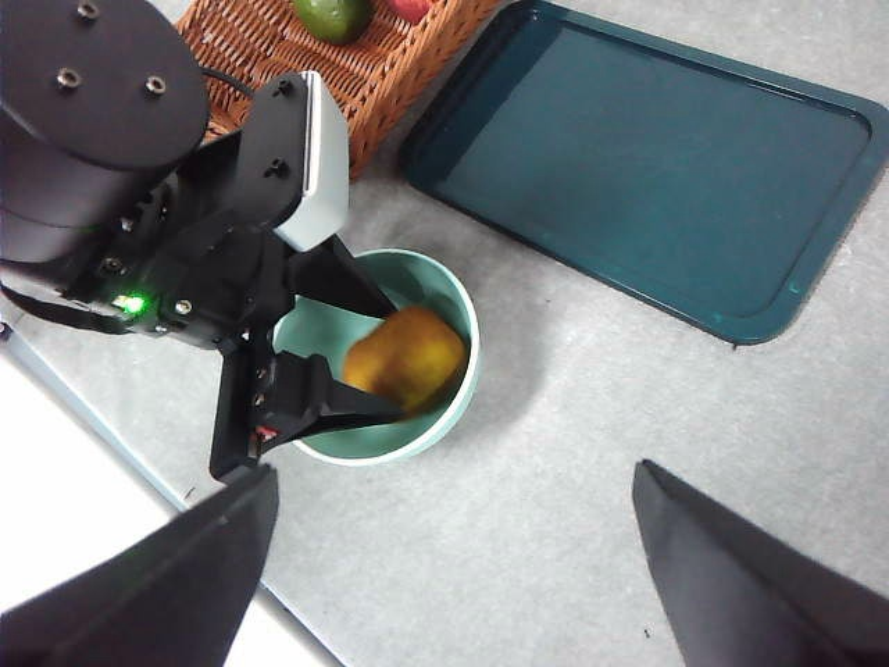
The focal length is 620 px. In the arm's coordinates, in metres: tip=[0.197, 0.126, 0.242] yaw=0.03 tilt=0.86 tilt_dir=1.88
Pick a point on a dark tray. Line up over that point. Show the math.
Dark tray: pixel (699, 179)
Going straight down, the gripper lands at: (587, 572)
Gap right in the image: about 0.084 m
Gap up in the image: about 0.214 m
Image right, in the arm's axes = (cos(yaw), sin(yaw)) = (cos(0.03), sin(0.03)) = (1.000, 0.030)
Image up, in the arm's axes = (-sin(yaw), cos(yaw)) = (-0.030, 1.000)
Move = gap right * image right + gap up * image up = 0.084 * (1.000, 0.030) + 0.214 * (-0.030, 1.000) = (0.078, 0.217) m
Target = tip + move = (0.197, 0.126) + (0.078, 0.217) = (0.275, 0.343) m
Length of the move = sqrt(0.078^2 + 0.217^2) = 0.231 m
Lined up already (within 0.02 m)? 0.231 >= 0.02, so no
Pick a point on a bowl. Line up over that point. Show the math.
Bowl: pixel (411, 278)
Going straight down, the gripper lands at: (587, 572)
Gap right in the image: about -0.081 m
Gap up in the image: about 0.156 m
Image right, in the arm's axes = (cos(yaw), sin(yaw)) = (cos(0.03), sin(0.03)) = (1.000, 0.030)
Image up, in the arm's axes = (-sin(yaw), cos(yaw)) = (-0.030, 1.000)
Move = gap right * image right + gap up * image up = -0.081 * (1.000, 0.030) + 0.156 * (-0.030, 1.000) = (-0.086, 0.154) m
Target = tip + move = (0.197, 0.126) + (-0.086, 0.154) = (0.111, 0.280) m
Length of the move = sqrt((-0.086)^2 + 0.154^2) = 0.176 m
Lined up already (within 0.02 m)? 0.176 >= 0.02, so no
